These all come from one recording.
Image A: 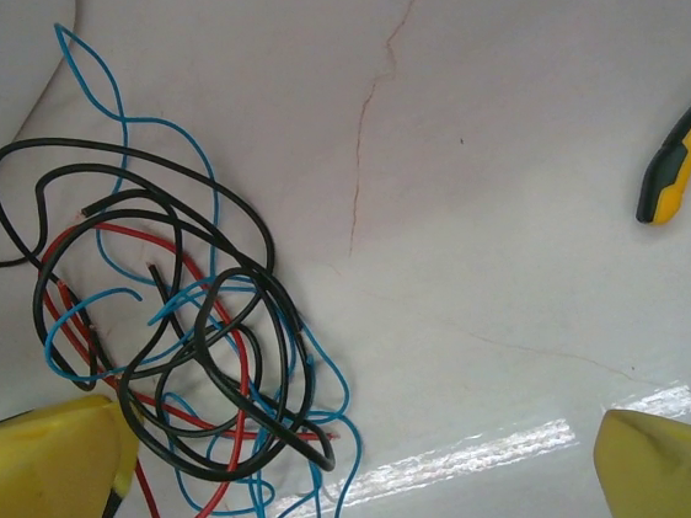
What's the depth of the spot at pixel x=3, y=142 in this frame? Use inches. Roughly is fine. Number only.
9
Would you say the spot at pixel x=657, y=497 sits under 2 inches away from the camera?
No
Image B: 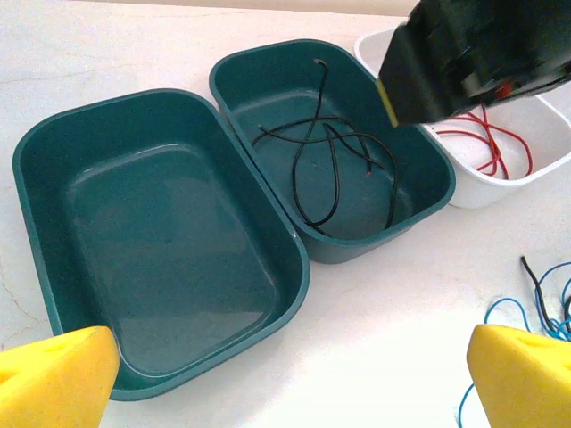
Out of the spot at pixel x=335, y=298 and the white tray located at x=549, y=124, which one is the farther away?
white tray located at x=549, y=124
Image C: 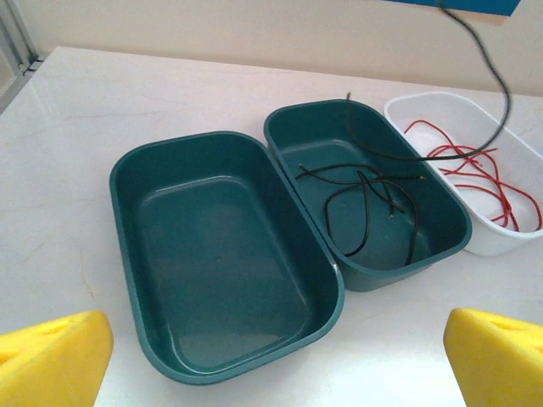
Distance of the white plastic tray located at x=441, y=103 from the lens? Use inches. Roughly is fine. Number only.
20
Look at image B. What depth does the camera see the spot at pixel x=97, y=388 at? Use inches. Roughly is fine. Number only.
3
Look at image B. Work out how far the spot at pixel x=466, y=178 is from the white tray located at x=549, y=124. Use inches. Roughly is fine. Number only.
6
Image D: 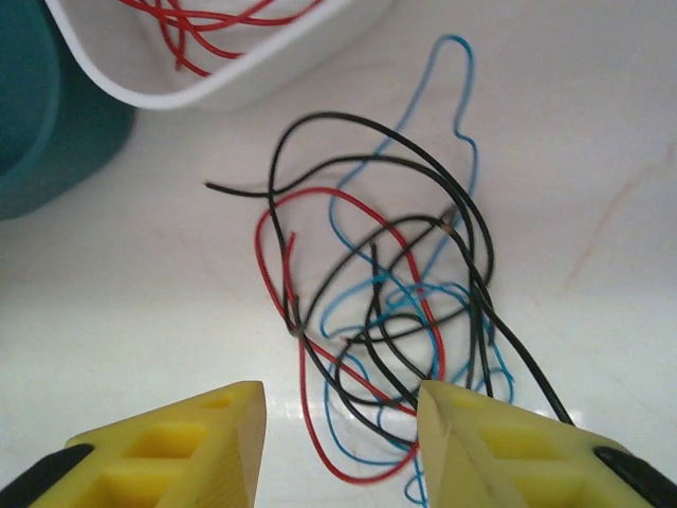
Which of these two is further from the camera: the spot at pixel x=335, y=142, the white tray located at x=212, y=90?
spot at pixel x=335, y=142
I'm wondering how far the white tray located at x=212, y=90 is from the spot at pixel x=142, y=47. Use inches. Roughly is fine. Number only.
3
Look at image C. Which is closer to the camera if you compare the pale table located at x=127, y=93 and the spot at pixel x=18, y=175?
spot at pixel x=18, y=175
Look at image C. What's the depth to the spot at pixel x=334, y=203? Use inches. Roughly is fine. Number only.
16
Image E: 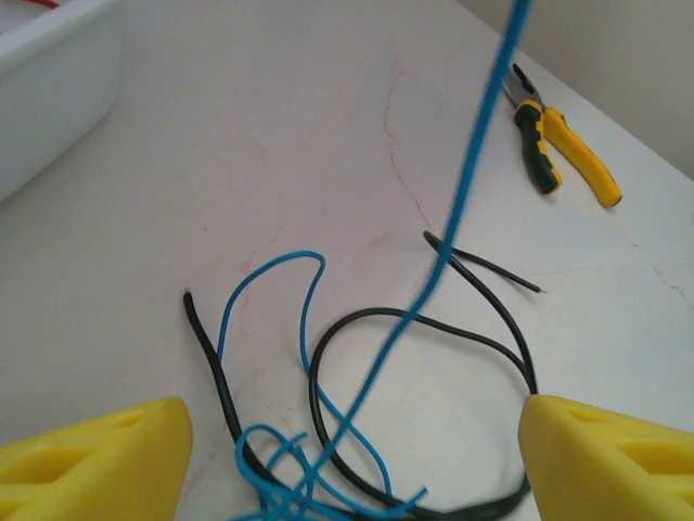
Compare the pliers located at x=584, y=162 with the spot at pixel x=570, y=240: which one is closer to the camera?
spot at pixel x=570, y=240
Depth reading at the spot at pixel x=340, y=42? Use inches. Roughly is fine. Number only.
12
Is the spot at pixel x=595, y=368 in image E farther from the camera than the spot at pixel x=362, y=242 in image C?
No
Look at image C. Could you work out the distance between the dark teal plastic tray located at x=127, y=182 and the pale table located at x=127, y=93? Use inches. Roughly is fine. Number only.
9
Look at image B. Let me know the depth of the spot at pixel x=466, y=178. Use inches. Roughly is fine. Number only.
13
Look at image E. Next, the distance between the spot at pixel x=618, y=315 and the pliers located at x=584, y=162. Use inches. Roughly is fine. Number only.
5
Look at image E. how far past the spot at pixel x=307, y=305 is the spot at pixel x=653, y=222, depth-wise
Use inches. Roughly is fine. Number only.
7
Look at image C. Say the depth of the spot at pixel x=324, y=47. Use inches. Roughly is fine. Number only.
23
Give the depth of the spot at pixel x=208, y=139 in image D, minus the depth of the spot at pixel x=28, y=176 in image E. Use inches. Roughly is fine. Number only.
4
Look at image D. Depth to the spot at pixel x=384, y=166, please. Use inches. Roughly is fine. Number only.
9
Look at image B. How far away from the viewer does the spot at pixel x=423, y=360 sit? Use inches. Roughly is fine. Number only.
11
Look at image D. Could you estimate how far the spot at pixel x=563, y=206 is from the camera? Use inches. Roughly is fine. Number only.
8
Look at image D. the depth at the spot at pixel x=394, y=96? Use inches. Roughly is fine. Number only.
8
